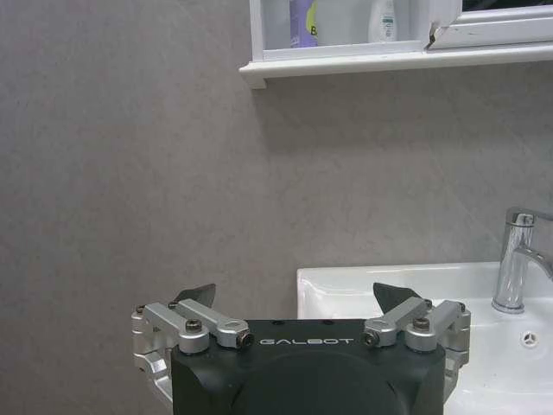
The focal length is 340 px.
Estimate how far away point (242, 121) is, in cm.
67.0
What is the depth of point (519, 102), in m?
0.633
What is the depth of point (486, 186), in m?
0.664
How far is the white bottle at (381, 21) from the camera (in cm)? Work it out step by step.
Physical size ~ 4.2 cm
Edge pixels: (370, 21), (396, 21)
Apparent size = 396 - 370 = 26 px
Depth = focal length * physical size / apparent size = 340 * 4.2 / 26 = 54.9 cm
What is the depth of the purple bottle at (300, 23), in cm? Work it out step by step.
Physical size ~ 4.1 cm
Edge pixels: (291, 23), (316, 23)
Apparent size = 316 - 291 = 25 px
Depth = focal length * physical size / apparent size = 340 * 4.1 / 25 = 55.8 cm
